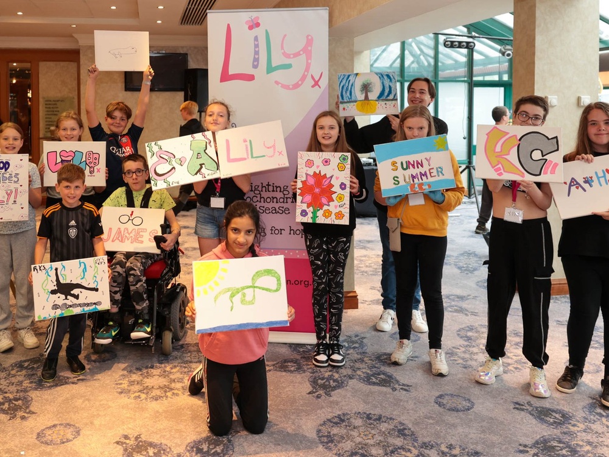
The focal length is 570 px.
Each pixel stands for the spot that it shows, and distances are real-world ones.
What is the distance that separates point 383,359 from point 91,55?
8.97 metres

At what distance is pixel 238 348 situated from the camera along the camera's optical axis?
2355 millimetres

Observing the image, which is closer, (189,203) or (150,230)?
(150,230)

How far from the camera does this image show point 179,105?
10672 millimetres

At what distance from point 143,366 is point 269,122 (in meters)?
1.51

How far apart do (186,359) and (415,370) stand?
4.22 ft

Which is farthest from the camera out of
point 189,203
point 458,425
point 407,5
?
point 189,203

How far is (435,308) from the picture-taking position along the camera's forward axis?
3.02m

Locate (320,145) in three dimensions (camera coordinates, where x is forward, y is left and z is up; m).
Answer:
(3.12, -0.09, 0.45)

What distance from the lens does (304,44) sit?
337 cm

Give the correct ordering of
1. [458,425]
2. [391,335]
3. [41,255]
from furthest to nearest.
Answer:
[391,335]
[41,255]
[458,425]

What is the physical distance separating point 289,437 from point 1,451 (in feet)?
3.74

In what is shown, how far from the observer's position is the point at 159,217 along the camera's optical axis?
10.6ft

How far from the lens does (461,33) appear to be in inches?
460

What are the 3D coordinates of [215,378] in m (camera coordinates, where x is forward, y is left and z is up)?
(2.37, 0.37, -0.62)

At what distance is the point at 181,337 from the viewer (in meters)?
3.56

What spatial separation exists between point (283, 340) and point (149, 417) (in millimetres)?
1153

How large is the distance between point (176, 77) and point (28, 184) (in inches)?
308

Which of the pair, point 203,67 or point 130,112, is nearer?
point 130,112

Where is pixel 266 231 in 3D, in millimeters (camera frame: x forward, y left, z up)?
(3525, 236, -17)

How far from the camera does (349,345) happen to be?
348 cm

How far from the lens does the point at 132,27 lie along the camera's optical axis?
9203mm
